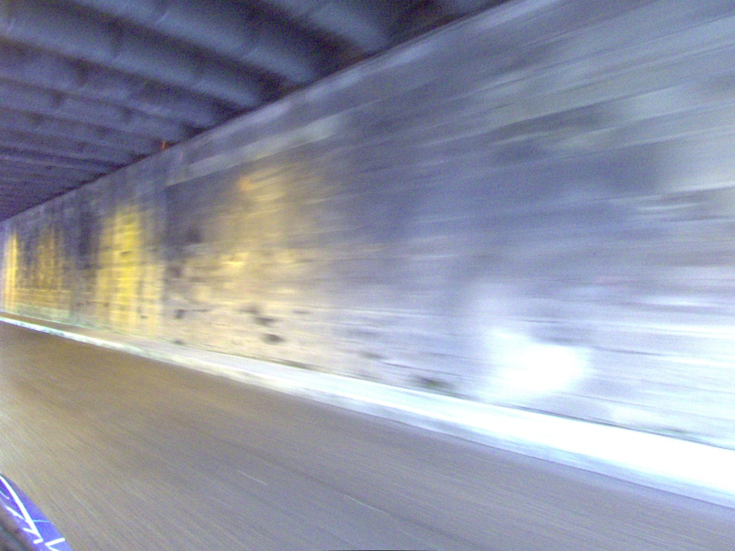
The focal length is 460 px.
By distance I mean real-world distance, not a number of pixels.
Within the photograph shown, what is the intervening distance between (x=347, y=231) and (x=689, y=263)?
12.9 ft

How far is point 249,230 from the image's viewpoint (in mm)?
7923

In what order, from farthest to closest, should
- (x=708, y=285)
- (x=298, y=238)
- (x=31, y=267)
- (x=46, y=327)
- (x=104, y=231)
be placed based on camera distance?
(x=31, y=267) → (x=46, y=327) → (x=104, y=231) → (x=298, y=238) → (x=708, y=285)

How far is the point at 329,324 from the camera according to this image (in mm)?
6429

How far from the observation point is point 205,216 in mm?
8981

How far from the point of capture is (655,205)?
12.2 ft

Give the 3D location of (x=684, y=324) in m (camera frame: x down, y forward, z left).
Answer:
(0.38, 3.57, -2.52)

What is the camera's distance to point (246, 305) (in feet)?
25.9

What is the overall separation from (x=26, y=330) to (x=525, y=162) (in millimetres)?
17202

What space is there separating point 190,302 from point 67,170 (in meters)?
8.04

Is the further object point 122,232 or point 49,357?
point 122,232

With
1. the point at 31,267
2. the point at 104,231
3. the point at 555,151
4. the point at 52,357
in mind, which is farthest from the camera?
the point at 31,267

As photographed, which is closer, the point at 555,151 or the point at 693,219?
the point at 693,219

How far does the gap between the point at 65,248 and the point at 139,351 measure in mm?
8472

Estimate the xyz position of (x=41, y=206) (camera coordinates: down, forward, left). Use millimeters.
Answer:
(-2590, 17990, 12519)

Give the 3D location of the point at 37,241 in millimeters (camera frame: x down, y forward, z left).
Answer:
(-1283, 18158, 12754)

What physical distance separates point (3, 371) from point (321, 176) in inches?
252

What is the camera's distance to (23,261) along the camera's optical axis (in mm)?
19899

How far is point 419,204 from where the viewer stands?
17.9ft

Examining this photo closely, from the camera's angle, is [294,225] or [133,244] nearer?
[294,225]

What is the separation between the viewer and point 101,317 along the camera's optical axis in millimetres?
12833

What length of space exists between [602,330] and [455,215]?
1.88 metres

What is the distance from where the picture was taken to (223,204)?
8.50m
